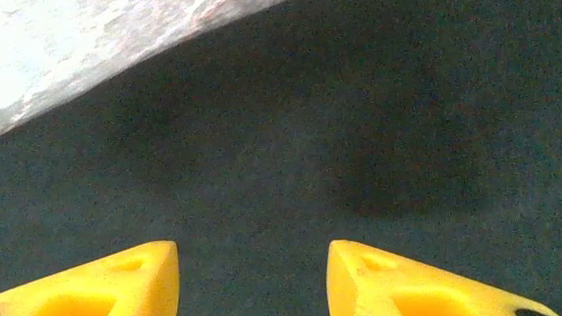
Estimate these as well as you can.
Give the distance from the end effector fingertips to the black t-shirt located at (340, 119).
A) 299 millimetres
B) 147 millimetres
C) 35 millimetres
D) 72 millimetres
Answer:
C
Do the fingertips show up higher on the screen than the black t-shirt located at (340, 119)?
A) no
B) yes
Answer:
A
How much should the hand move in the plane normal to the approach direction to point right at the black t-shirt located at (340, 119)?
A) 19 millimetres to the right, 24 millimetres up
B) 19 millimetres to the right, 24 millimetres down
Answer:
A
